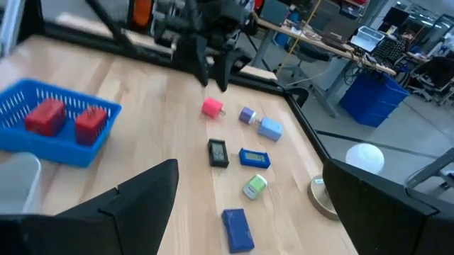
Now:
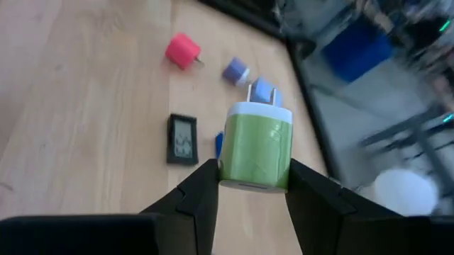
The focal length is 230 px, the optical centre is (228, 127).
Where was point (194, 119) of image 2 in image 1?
[223, 141]
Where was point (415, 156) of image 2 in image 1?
out of view
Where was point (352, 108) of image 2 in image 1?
[387, 150]
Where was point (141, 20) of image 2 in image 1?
[185, 96]
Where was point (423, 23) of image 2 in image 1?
[436, 61]
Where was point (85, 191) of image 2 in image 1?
hidden
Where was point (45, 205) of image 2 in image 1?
hidden
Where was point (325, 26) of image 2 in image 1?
[334, 83]
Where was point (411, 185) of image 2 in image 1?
[364, 151]
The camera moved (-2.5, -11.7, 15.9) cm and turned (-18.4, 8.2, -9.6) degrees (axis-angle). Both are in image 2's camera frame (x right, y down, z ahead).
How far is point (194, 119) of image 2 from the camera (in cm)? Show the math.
Match in image 1: (223, 141)
Lens distortion: small
Corrected for the turn = (223, 141) rotated by (18.4, -8.2, 9.6) degrees = (193, 62)
Shift in y = 62 - 119 = -57 px
Pixels from centre = 62 - 127 = -65 px
Depth = (focal length * move down - pixels from centre * move ahead) / shift = (230 * (-11.7) - (-65) * 15.9) / (-57) = (-2691 - (-1033.5)) / (-57) = -1657.5 / (-57) = 29.1 cm
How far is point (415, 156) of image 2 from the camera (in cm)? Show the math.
Match in image 1: out of view, so can't triangulate
Estimated depth ~ 243.6 cm
